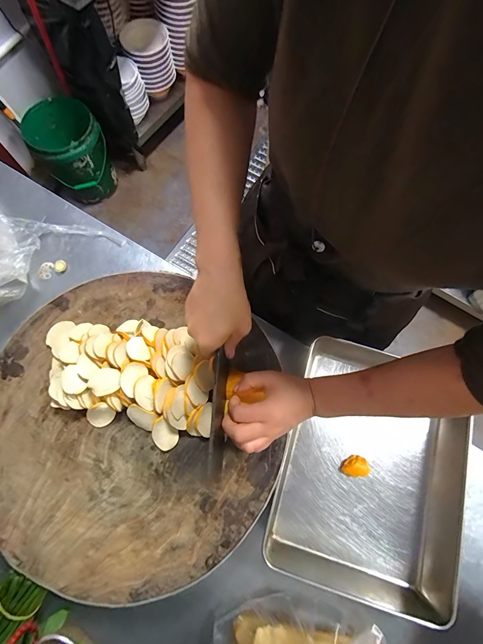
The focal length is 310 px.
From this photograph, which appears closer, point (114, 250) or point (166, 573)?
point (166, 573)

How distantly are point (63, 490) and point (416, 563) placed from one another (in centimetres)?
53.7

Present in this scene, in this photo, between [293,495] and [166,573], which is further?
[293,495]

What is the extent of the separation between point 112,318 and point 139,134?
1.242 meters

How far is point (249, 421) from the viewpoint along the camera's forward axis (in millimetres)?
392

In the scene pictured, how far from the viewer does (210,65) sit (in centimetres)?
28.3

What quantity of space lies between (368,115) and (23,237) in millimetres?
628

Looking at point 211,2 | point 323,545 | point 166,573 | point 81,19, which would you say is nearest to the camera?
point 211,2

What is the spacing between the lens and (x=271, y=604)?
441 millimetres

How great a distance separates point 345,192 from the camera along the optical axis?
23.4cm

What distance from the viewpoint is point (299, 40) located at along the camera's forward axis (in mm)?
194

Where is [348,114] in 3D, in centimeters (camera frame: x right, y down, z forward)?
(7.1, -13.7, 20.2)

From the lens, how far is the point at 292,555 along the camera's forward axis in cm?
48.7

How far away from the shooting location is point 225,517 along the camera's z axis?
0.423 meters

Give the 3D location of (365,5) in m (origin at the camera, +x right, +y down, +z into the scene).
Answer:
(0.067, -0.171, 0.165)

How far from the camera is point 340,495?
19.71 inches

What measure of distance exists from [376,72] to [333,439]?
49.8cm

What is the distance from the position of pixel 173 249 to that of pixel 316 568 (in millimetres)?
1261

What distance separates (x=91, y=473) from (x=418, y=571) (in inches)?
19.95

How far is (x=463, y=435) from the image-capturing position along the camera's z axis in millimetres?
493

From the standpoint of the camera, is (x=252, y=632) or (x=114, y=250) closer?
(x=252, y=632)

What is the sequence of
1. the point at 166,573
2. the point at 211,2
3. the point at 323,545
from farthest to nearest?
the point at 323,545
the point at 166,573
the point at 211,2

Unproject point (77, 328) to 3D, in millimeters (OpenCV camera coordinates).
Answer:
(-261, 11, 486)
